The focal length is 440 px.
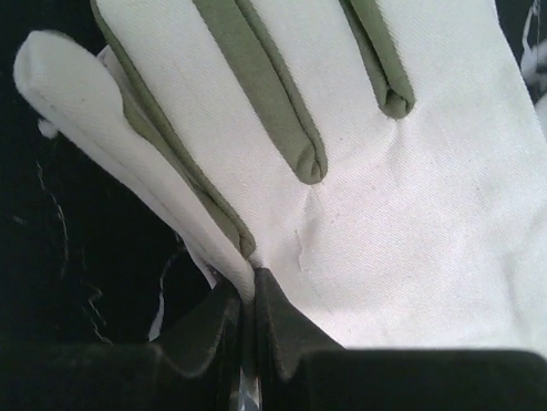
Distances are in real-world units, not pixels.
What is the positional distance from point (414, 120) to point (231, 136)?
0.062m

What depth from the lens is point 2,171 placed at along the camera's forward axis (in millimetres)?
124

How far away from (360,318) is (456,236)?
1.82 inches

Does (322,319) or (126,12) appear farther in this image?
(322,319)

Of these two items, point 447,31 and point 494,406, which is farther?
point 447,31

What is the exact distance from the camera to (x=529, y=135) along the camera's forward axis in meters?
0.162

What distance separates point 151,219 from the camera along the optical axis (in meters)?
0.142

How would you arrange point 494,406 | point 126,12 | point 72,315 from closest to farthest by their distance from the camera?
point 494,406 < point 126,12 < point 72,315

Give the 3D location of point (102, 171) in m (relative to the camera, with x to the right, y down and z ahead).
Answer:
(-0.054, -0.011, 0.134)

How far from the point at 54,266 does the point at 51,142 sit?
0.039 metres

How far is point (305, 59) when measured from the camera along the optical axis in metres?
0.132

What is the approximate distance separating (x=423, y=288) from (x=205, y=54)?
11.2 centimetres

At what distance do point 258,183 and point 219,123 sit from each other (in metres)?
0.022

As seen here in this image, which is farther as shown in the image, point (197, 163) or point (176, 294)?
point (176, 294)

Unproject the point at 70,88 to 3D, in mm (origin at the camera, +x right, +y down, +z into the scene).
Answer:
(-47, -27, 97)

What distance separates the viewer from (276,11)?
127 mm

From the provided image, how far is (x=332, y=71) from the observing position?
0.136 m

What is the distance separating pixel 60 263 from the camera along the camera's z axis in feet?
0.441

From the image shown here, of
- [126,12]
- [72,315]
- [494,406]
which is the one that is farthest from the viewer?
[72,315]

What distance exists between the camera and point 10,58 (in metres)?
0.120

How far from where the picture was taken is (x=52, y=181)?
0.129m

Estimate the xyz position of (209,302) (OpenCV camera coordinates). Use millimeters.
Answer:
(-16, 24, 106)

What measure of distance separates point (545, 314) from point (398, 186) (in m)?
0.095
